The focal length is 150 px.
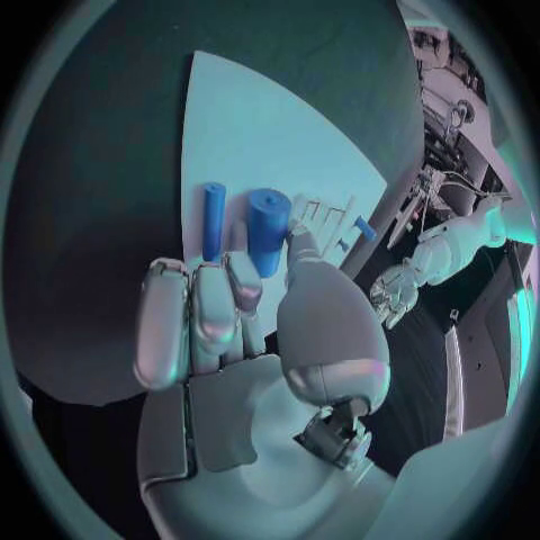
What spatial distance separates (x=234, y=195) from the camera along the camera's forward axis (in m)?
0.111

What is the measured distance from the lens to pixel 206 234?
0.102m

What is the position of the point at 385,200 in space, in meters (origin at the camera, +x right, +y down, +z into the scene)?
(0.321, -0.149, 0.324)

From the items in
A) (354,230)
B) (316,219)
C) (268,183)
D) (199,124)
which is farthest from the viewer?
(354,230)

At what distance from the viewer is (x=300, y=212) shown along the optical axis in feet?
0.501

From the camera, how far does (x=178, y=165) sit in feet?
0.249

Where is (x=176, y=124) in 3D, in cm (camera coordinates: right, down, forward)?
(-5.1, -6.5, 6.1)

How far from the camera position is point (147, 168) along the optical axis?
0.065 metres

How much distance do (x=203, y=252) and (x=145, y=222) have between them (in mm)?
47

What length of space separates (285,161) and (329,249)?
180mm

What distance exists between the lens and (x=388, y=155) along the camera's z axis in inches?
8.02

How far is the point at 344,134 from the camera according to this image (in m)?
0.127

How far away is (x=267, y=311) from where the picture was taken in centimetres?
27.9

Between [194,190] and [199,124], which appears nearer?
[199,124]

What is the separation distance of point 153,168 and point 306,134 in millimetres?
118

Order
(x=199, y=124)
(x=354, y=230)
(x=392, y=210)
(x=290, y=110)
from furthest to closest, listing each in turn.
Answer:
(x=392, y=210)
(x=354, y=230)
(x=290, y=110)
(x=199, y=124)

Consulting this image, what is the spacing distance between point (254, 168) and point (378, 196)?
0.316 m

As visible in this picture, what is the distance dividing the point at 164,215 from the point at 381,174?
0.349 meters

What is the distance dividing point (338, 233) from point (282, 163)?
17.3cm

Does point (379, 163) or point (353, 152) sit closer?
point (353, 152)

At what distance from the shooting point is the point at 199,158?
80 mm

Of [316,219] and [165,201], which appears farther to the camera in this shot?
[316,219]

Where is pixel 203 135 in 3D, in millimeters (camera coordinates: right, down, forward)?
(-38, -64, 73)
